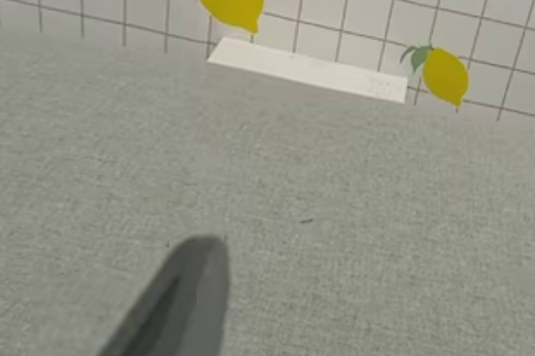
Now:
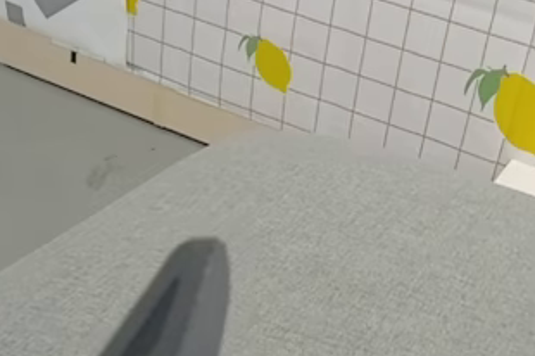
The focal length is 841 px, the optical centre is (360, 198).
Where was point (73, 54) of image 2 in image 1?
out of view
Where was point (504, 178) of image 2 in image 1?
[218, 57]
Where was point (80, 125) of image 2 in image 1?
out of view
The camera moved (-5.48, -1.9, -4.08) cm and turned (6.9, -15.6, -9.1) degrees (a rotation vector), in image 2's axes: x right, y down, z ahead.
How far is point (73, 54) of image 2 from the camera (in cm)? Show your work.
In image 1: out of view, so can't triangulate
Depth ≈ 123.6 cm
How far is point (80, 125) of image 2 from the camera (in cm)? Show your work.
In image 1: out of view, so can't triangulate
Depth ≈ 122.9 cm
